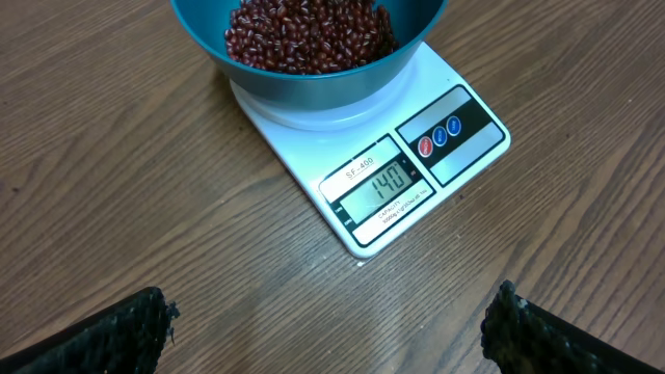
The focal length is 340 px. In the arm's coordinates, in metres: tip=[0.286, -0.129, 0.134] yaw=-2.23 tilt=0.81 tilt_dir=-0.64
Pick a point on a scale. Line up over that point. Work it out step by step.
Scale: pixel (405, 143)
Spot straight below the gripper: (335, 311)
Offset right in the picture ≈ 0.051 m
Offset up in the picture ≈ 0.115 m
Picture right, in the arm's axes = (cos(yaw), sin(yaw)) = (cos(-2.23), sin(-2.23)) = (-0.612, -0.790)
Picture up, in the arm's axes = (-sin(yaw), cos(yaw)) = (0.790, -0.612)
Move = offset right × picture right + offset up × picture up = 0.051 × (-0.612, -0.790) + 0.115 × (0.790, -0.612) = (0.060, -0.111) m
Target = tip + move = (0.286, -0.129) + (0.060, -0.111) = (0.346, -0.240) m
Distance to move = √(0.060² + (-0.111)²) = 0.126 m
Lined up before moving (within 0.02 m)? 0.126 ≥ 0.02, so no
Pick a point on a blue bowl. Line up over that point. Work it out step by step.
Blue bowl: pixel (324, 91)
Spot straight below the gripper: (335, 311)
Offset right in the picture ≈ -0.006 m
Offset up in the picture ≈ 0.113 m
Picture right, in the arm's axes = (cos(yaw), sin(yaw)) = (cos(-2.23), sin(-2.23)) = (-0.612, -0.790)
Picture up, in the arm's axes = (-sin(yaw), cos(yaw)) = (0.790, -0.612)
Move = offset right × picture right + offset up × picture up = -0.006 × (-0.612, -0.790) + 0.113 × (0.790, -0.612) = (0.093, -0.064) m
Target = tip + move = (0.286, -0.129) + (0.093, -0.064) = (0.379, -0.193) m
Distance to move = √(0.093² + (-0.064)²) = 0.113 m
Lined up before moving (within 0.02 m)? 0.113 ≥ 0.02, so no
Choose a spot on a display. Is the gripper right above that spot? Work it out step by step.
Display: pixel (389, 182)
Spot straight below the gripper: (335, 311)
Offset right in the picture ≈ 0.038 m
Offset up in the picture ≈ 0.086 m
Picture right, in the arm's axes = (cos(yaw), sin(yaw)) = (cos(-2.23), sin(-2.23)) = (-0.612, -0.790)
Picture up, in the arm's axes = (-sin(yaw), cos(yaw)) = (0.790, -0.612)
Move = offset right × picture right + offset up × picture up = 0.038 × (-0.612, -0.790) + 0.086 × (0.790, -0.612) = (0.045, -0.083) m
Target = tip + move = (0.286, -0.129) + (0.045, -0.083) = (0.331, -0.212) m
Distance to move = √(0.045² + (-0.083)²) = 0.094 m
Lined up (within 0.02 m)? 0.094 ≥ 0.02, so no
